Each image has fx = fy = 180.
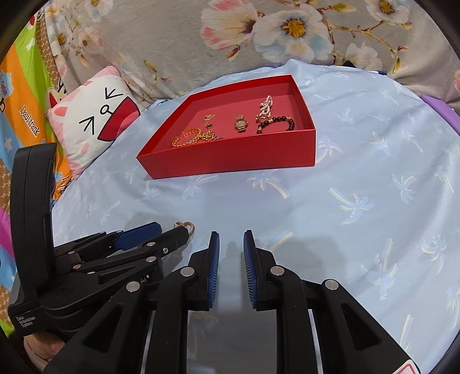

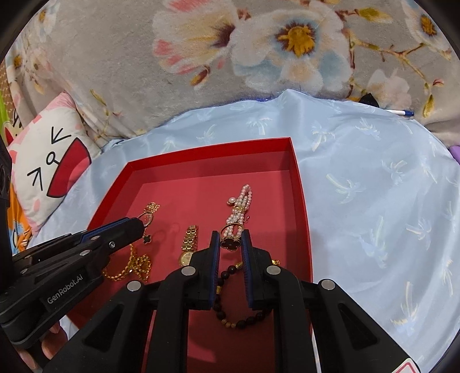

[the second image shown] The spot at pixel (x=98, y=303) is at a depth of 0.141 m.
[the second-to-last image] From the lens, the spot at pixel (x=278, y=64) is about 0.417 m away.
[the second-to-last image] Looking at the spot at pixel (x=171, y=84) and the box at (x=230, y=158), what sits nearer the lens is the box at (x=230, y=158).
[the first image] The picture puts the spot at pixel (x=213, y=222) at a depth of 0.181 m.
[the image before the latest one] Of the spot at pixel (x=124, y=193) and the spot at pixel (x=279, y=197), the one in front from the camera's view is the spot at pixel (x=279, y=197).
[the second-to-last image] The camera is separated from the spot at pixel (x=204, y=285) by 0.072 m.
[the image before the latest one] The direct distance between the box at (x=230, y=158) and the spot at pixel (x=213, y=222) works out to 0.077 m.
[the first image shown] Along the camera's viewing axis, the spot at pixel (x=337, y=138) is 0.211 m out.
